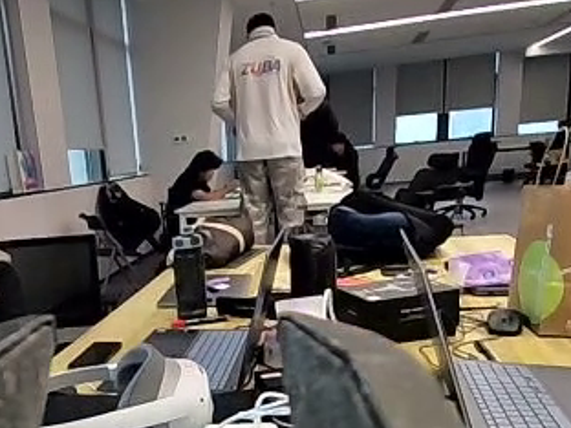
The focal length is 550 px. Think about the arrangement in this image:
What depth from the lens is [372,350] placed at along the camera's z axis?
7.9 centimetres

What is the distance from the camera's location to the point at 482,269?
4.994ft

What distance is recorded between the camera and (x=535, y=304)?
1184 millimetres

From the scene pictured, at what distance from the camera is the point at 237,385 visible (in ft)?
2.825

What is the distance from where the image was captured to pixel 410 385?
73mm

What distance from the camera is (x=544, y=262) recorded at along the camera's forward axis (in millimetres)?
1183

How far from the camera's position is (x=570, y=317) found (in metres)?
1.149

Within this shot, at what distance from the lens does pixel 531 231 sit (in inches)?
49.27

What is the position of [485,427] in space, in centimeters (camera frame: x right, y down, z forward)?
(24.9, 27.2, 74.3)

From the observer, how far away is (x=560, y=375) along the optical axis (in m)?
0.925
